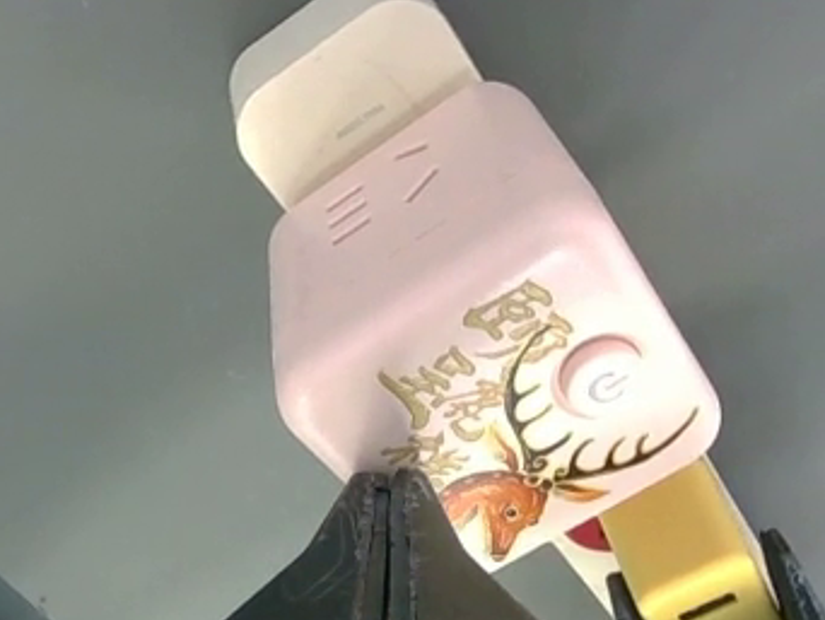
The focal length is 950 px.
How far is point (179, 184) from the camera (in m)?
0.205
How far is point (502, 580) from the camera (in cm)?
28.8
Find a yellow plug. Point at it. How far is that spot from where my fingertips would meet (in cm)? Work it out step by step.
Where the fingertips would meet: at (389, 492), depth ≈ 14.9 cm
Yellow plug: at (686, 548), depth ≈ 20.4 cm
Forward = object depth - fingertip depth = 20.4 - 14.9 = 5.5 cm
Right of the fingertips ≈ 6.5 cm
Down from the fingertips ≈ 2.0 cm
Distance = √(forward² + right² + down²) = √(5.5² + 6.5² + 2.0²) = 8.7 cm
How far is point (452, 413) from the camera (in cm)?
14.0
